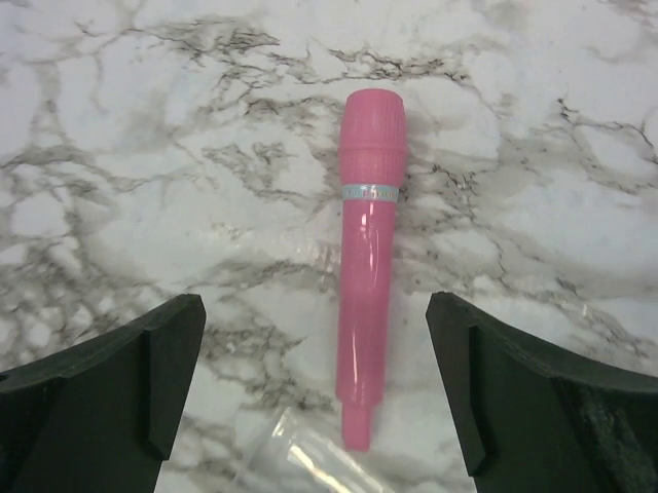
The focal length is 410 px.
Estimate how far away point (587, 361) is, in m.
0.084
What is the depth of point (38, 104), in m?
0.342
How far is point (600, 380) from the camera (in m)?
0.066
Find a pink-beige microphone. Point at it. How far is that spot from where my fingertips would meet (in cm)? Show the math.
Where the fingertips would meet: pixel (315, 302), depth ≈ 14.9 cm
Pink-beige microphone: pixel (373, 128), depth ≈ 24.7 cm
Ahead = object depth - fingertip depth = 24.7 - 14.9 = 9.8 cm
Right of the fingertips ≈ 3.2 cm
Down from the fingertips ≈ -9.3 cm
Straight-line distance = √(ahead² + right² + down²) = √(9.8² + 3.2² + (-9.3)²) = 13.9 cm
